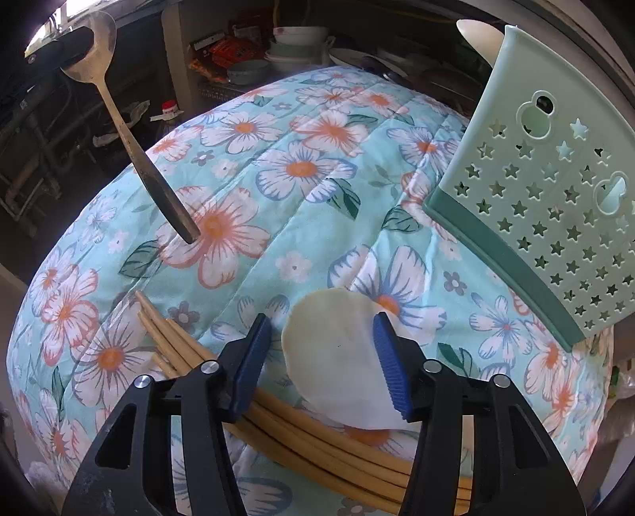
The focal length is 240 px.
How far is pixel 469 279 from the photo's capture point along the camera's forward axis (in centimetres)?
13.0

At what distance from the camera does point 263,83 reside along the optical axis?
18.96 inches

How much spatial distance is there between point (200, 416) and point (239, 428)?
0.045m

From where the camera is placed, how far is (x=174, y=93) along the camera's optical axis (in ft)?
1.875

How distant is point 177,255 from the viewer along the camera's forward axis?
119 mm

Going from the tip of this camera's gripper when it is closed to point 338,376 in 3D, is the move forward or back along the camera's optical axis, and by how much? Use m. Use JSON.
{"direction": "back", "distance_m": 0.028}

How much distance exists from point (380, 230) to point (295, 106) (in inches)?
6.03

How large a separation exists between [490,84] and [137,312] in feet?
0.721

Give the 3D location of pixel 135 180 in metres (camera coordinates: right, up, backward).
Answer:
(-0.143, 0.062, -0.137)

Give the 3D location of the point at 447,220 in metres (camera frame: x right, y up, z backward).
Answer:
(0.085, 0.028, -0.153)

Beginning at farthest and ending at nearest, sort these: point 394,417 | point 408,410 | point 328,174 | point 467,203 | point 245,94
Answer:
1. point 245,94
2. point 328,174
3. point 467,203
4. point 394,417
5. point 408,410

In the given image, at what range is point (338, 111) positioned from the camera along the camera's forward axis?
0.664 ft

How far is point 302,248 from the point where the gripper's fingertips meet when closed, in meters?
0.046

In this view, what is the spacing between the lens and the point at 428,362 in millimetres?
76

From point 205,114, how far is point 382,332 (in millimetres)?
246

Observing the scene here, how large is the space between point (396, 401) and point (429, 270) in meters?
0.082

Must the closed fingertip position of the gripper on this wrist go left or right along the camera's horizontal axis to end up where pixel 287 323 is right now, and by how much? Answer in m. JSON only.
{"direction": "left", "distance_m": 0.018}

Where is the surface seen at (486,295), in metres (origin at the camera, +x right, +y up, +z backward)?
(0.099, -0.021, -0.124)

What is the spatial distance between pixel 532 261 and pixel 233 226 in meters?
0.191

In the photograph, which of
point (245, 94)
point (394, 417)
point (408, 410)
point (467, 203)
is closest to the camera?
point (408, 410)

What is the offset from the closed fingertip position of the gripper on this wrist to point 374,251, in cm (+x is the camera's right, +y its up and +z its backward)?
(2.7, 4.2, -0.7)

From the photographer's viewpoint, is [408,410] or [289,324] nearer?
[408,410]

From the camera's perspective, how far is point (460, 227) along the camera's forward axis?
0.148m

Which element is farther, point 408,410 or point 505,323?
point 505,323

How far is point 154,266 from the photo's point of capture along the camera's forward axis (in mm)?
113

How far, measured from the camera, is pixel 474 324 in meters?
0.113

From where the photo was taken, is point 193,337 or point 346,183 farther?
point 346,183
